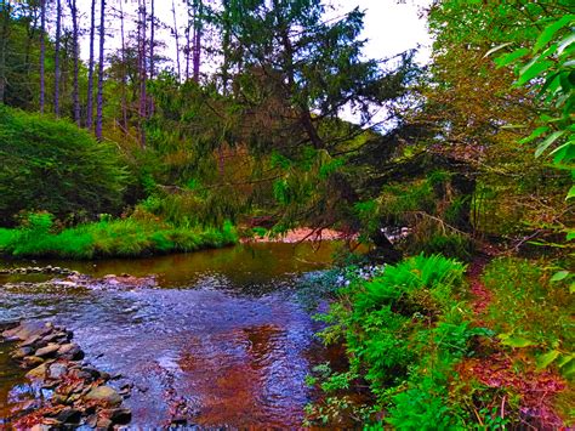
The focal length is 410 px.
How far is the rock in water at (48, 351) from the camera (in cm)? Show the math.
Edge pixels: (36, 356), (59, 344)
Physical span ≈ 38.0 cm
Apparent span = √((59 - 36)² + (356 - 344)²) = 26 px
Distance = focal length · physical span / apparent span = 410 · 38.0 / 26 = 599.2 cm
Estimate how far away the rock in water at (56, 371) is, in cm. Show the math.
Edge pixels: (47, 370), (66, 370)
Physical span ≈ 24.4 cm
Apparent span = 66 - 47 = 19 px
Distance = focal length · physical span / apparent span = 410 · 24.4 / 19 = 526.5 cm
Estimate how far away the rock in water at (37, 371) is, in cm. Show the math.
Edge pixels: (25, 376), (47, 364)
Physical span ≈ 32.7 cm
Apparent span = √((47 - 25)² + (376 - 364)²) = 25 px
Distance = focal length · physical span / apparent span = 410 · 32.7 / 25 = 536.3 cm
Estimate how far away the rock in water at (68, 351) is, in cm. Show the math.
Edge pixels: (56, 352), (83, 352)
Physical span ≈ 38.7 cm
Apparent span = 83 - 56 = 27 px
Distance = focal length · physical span / apparent span = 410 · 38.7 / 27 = 587.7 cm
